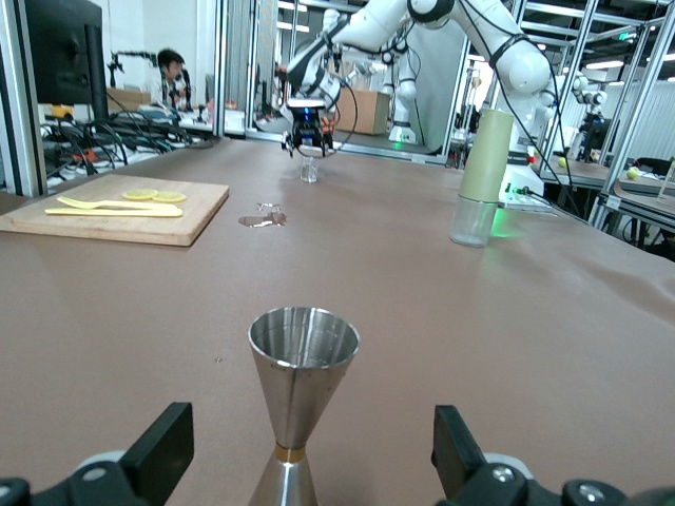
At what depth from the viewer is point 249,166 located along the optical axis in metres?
1.223

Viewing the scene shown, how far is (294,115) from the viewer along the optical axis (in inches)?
41.51

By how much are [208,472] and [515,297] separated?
0.439 m

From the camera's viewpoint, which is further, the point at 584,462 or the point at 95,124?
the point at 95,124

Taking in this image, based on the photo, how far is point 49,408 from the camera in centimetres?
26.3

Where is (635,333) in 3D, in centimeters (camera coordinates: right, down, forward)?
(35.0, 9.0, 48.1)

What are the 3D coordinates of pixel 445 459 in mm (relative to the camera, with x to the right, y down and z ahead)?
(34, 65, 132)

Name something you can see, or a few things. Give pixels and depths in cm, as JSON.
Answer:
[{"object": "double-cone steel jigger", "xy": [302, 395], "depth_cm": 16.1}]

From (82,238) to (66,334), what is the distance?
0.242 meters

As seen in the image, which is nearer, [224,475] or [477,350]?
[224,475]

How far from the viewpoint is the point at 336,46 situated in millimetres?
1134

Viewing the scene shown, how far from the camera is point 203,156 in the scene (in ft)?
4.201

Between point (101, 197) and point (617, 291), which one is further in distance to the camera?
point (101, 197)

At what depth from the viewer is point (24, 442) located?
23.8 cm

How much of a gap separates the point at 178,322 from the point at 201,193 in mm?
441

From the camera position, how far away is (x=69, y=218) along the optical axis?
55.2cm

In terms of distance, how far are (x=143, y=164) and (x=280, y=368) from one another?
1048mm

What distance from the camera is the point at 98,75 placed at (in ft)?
4.062
